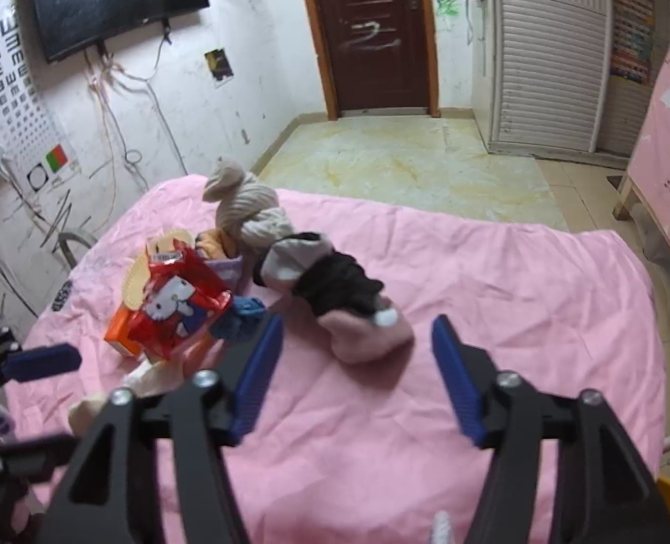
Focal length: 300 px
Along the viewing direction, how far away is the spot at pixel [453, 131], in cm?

185.7 cm.

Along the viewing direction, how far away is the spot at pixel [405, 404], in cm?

14.7 cm.

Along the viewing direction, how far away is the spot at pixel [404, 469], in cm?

12.2 cm.

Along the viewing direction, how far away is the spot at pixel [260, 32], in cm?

161.5 cm.

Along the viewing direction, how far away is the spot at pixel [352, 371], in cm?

16.6 cm.

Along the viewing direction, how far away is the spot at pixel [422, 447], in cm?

12.9 cm.

